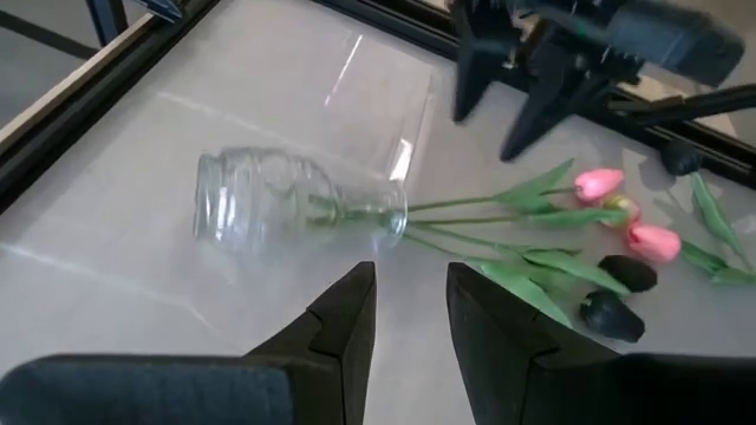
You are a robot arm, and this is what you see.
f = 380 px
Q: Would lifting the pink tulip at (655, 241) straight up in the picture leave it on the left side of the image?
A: No
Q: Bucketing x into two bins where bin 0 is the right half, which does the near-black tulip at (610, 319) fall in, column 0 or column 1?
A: Column 0
